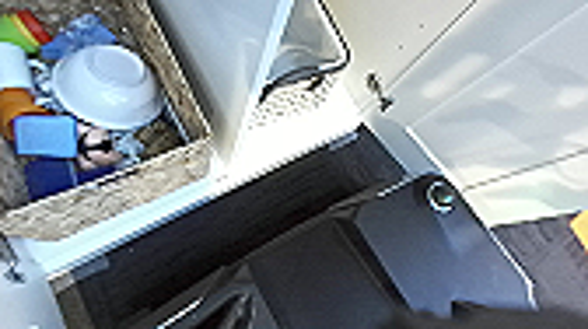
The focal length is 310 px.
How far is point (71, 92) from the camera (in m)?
0.538
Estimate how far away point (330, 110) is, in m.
0.837
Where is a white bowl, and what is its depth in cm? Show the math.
Location: (110, 82)
Endpoints: (80, 117), (139, 58)
Span in the image = √((139 - 80)² + (117 - 58)²) = 83 px
True span ≈ 14.7 cm
Distance = focal length × true span / span in the image = 310 × 14.7 / 83 = 54.9 cm
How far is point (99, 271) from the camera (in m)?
0.642
